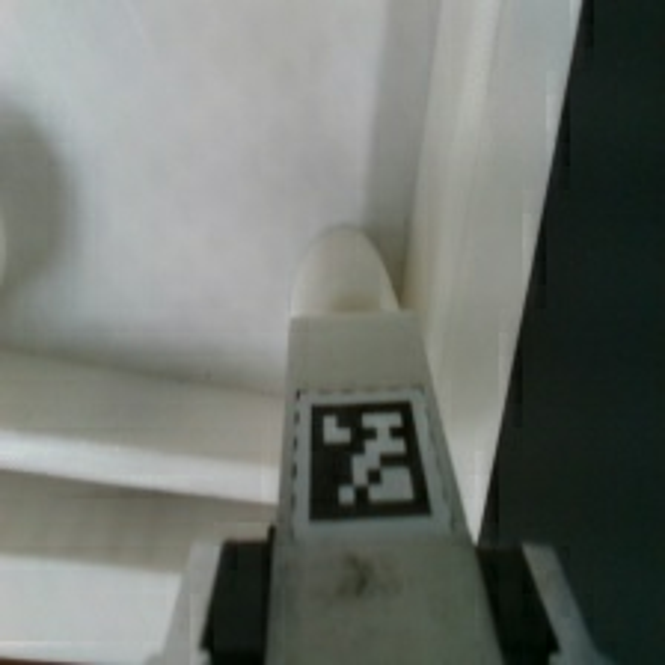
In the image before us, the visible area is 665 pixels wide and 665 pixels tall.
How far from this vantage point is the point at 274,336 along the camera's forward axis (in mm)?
150

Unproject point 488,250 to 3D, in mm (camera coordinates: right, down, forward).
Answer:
(40, -11, 124)

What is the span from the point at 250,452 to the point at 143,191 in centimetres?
5.2

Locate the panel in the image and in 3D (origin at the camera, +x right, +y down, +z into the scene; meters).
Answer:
[149,268], at (-0.056, -0.010, 0.140)

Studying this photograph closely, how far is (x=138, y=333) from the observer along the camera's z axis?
0.144 metres

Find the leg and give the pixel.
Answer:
[363,372]

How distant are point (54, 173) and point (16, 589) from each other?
0.065 m

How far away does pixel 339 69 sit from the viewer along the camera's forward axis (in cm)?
13.5

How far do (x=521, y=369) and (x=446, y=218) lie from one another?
0.064m

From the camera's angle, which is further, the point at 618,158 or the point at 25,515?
the point at 618,158

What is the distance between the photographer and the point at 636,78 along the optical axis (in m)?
0.149

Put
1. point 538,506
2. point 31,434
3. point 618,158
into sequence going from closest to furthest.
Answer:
point 31,434 → point 618,158 → point 538,506

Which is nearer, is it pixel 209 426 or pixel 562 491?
pixel 209 426

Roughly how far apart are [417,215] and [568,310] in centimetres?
6.3

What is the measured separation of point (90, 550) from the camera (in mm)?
132

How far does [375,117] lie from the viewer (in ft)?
0.458

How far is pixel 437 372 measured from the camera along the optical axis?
0.429 feet

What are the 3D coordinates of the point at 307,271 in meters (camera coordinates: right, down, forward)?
(-0.009, -0.009, 0.141)

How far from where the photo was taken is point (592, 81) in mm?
148
